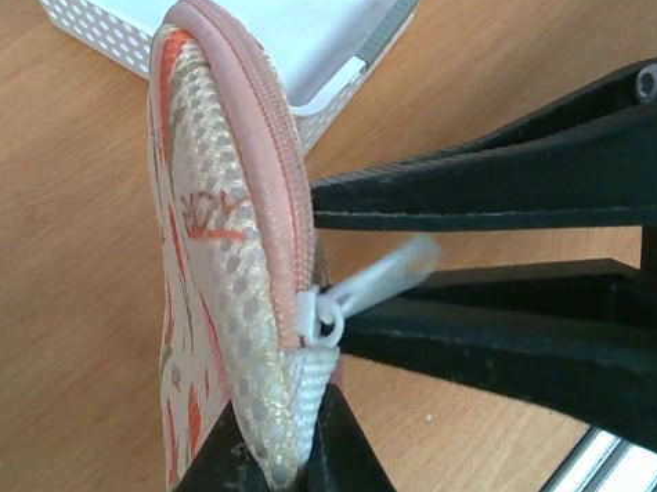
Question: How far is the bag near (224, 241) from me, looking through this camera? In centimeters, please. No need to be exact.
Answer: Roughly 8 cm.

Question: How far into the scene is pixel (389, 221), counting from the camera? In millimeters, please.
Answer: It's roughly 83 mm from the lens.

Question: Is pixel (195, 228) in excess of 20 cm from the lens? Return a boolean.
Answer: False

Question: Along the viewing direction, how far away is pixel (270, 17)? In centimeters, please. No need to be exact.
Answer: Around 48 cm.

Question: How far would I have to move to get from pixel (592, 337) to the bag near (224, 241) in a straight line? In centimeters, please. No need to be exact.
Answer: About 5 cm, straight-line.

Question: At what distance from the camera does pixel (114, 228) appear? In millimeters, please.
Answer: Roughly 395 mm.

